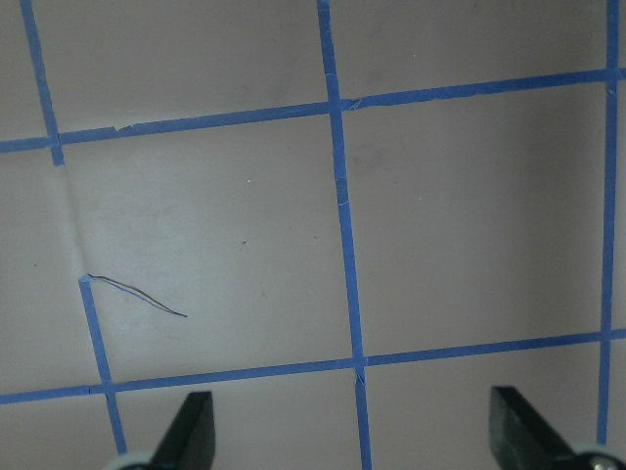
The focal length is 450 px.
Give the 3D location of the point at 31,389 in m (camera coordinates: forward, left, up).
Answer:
(0.446, 0.279, -0.152)

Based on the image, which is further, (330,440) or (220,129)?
(330,440)

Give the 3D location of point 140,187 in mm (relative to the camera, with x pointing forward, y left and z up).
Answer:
(405, 155, 42)

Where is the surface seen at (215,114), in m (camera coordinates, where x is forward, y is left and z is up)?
(0.392, 0.086, 0.104)

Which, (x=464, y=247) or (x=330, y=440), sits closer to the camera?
(x=464, y=247)

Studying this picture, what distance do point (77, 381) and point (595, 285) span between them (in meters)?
0.51

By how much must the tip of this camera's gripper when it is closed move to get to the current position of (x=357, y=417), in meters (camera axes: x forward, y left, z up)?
(0.295, -0.031, -0.125)

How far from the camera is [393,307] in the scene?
0.43 meters

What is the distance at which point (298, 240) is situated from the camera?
1.364 ft

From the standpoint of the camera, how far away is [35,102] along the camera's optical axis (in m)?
0.39

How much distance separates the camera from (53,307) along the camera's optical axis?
1.405 ft

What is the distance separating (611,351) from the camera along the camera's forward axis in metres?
0.44

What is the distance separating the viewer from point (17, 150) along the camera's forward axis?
0.40 m

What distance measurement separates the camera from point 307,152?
0.40 meters

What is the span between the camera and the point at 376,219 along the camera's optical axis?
1.352ft

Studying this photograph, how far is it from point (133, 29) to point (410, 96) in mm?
238

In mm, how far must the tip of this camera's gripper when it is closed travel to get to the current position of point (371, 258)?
265

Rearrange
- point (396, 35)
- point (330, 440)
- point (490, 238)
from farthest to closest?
1. point (330, 440)
2. point (490, 238)
3. point (396, 35)

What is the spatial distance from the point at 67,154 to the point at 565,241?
0.45 m

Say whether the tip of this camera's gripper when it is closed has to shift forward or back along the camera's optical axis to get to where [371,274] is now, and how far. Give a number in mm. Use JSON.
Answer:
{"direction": "forward", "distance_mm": 263}

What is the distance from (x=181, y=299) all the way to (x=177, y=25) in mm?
239

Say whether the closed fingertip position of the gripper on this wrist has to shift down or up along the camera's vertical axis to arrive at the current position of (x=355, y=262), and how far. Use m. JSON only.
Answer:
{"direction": "up", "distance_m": 0.032}

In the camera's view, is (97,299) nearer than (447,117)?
No

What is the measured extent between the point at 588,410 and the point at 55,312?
530 millimetres

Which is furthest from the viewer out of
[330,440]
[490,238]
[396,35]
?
[330,440]

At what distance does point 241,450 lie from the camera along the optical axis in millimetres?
462

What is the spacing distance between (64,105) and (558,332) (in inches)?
19.50
